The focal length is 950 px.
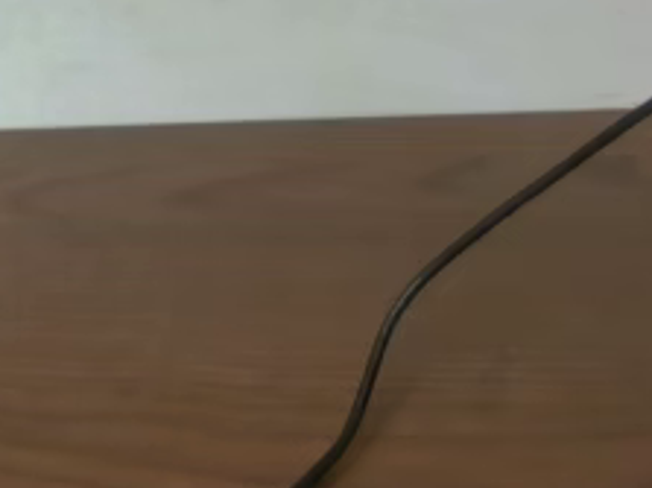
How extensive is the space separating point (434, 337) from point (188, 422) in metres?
0.112

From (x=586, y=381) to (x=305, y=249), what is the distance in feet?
0.499

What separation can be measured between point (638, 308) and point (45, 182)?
0.335 metres

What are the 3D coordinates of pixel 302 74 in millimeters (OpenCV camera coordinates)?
(-17, -106, 604)

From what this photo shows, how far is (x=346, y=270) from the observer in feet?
1.529

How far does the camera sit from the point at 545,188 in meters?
0.526

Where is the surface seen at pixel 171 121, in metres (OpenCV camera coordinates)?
(-0.104, -0.082, 0.626)

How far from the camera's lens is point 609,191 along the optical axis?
1.721 ft

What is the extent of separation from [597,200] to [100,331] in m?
0.261

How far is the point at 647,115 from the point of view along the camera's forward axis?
0.598 meters

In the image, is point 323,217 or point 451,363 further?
point 323,217

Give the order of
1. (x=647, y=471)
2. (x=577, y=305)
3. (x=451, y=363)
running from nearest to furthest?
(x=647, y=471)
(x=451, y=363)
(x=577, y=305)

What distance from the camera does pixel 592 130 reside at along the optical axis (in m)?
0.587

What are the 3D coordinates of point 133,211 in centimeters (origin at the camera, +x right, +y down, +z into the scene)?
(-10.9, -1.8, 52.6)

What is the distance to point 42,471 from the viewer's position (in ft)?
1.146

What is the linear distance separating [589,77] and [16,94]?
0.361m

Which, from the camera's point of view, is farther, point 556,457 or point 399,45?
point 399,45

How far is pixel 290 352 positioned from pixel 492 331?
0.085 m

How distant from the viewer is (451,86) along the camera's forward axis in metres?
0.602

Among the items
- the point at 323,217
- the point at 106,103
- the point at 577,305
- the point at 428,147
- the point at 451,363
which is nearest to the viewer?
the point at 451,363

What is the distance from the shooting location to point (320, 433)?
0.367 meters

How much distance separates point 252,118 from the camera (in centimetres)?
62.1
